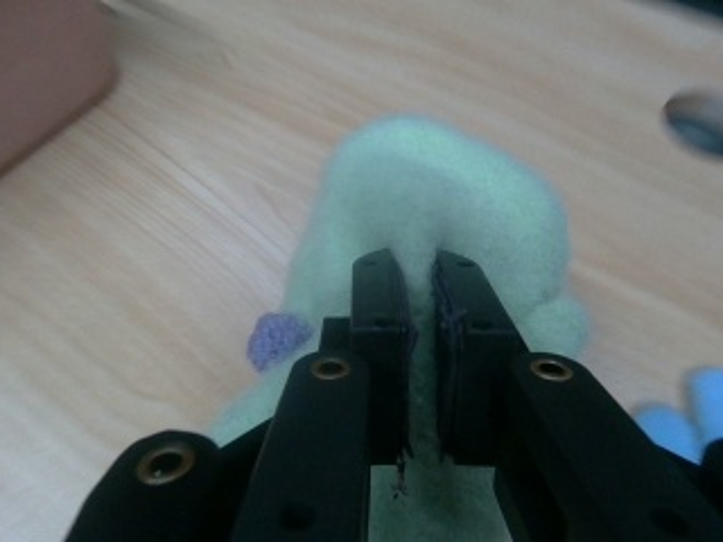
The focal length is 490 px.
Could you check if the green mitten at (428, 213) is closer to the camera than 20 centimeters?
yes
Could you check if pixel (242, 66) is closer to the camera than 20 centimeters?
no
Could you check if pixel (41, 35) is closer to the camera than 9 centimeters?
no
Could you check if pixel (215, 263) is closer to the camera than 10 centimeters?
no
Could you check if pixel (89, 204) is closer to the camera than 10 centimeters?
no
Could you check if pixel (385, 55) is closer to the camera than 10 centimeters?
no
